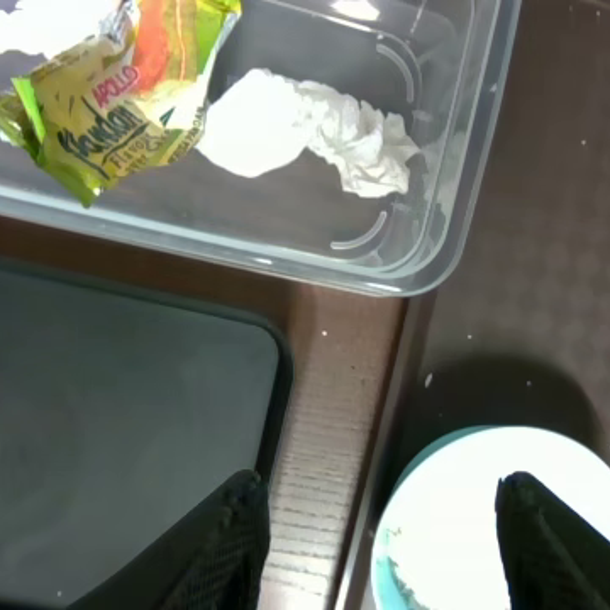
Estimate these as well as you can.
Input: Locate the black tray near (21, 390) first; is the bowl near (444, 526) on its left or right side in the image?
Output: right
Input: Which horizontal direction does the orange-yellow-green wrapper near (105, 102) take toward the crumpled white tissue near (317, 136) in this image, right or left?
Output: right
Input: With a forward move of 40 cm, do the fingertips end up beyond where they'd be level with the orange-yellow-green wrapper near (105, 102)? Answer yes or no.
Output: Yes.
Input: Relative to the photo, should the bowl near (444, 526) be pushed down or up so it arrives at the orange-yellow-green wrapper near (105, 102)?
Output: up
